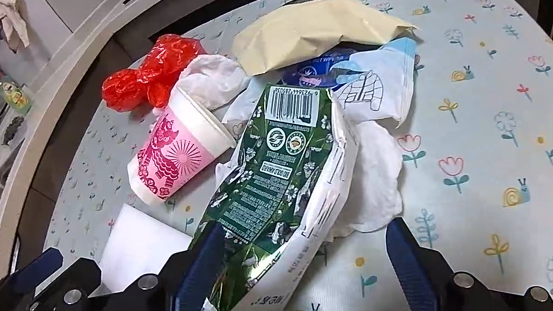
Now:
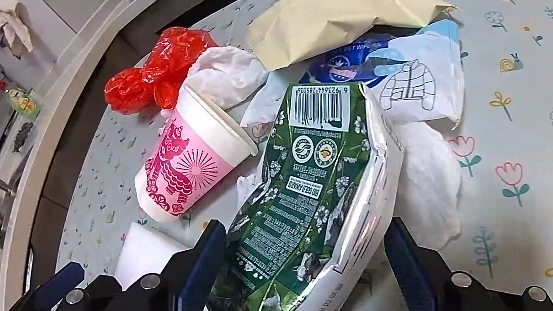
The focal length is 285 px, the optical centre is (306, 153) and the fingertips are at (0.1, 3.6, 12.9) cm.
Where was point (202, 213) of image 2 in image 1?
[186, 198]
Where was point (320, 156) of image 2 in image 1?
[291, 145]
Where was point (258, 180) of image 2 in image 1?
[234, 163]
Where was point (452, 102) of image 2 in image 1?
[397, 105]
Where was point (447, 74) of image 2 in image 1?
[399, 83]
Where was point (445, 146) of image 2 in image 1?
[390, 140]
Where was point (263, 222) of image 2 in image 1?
[240, 198]
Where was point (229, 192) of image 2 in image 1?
[210, 177]
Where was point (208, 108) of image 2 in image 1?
[197, 107]
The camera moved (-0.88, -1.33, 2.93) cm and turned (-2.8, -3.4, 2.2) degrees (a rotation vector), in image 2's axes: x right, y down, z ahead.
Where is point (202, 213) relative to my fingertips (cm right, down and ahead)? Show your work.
Match in image 1: (186, 198)
Lens distortion: small
With the camera's turn undone = (186, 198) rotated by (2.8, 3.4, -2.2) degrees = (208, 187)
Parallax in y = 187 - 213 = -26 px
Pixels from centre = 187 - 153 = 34 px
Depth = (focal length * move down - pixels from centre * move ahead) / parallax = (285 * (-1.33) - 34 * 2.93) / (-26) = (-379.05 - 99.62) / (-26) = -478.67 / (-26) = 18.4 cm
Right of the camera ~ -7.2 cm
Down from the camera ~ 4.2 cm
From the fingertips = (right, down, depth) - fingertips = (-7.2, 4.2, 18.4) - (0.1, 3.6, 12.9) = (-7.3, 0.6, 5.5) cm
Would closing now pinch that exact spot? no
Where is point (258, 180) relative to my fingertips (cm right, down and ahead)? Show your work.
Match in image 1: (234, 163)
Lens distortion: small
With the camera's turn undone = (234, 163) rotated by (2.8, 3.4, -2.2) degrees = (252, 151)
Parallax in y = 151 - 180 = -29 px
Pixels from centre = 151 - 153 = -2 px
Depth = (focal length * move down - pixels from centre * move ahead) / parallax = (285 * (-1.33) - (-2) * 2.93) / (-29) = (-379.05 - (-5.86)) / (-29) = -373.19 / (-29) = 12.9 cm
Right of the camera = (x - centre x) * depth / focal length = (258 - 306) * 12.9 / 285 = -2.2 cm
Down from the camera = (y - centre y) * depth / focal length = (180 - 153) * 12.9 / 285 = 1.2 cm
From the fingertips = (right, down, depth) - fingertips = (-2.2, 1.2, 12.9) - (0.1, 3.6, 12.9) = (-2.3, -2.4, 0.0) cm
Would closing now pinch that exact spot? no
